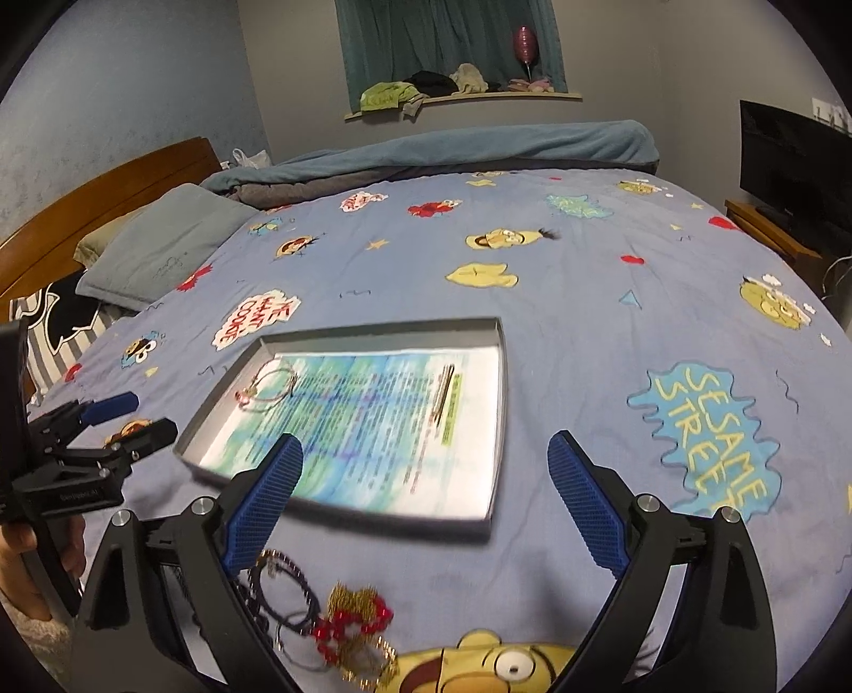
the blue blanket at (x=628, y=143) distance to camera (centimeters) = 78.7
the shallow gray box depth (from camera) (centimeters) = 26.6
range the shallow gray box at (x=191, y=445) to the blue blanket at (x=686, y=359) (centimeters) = 50.1
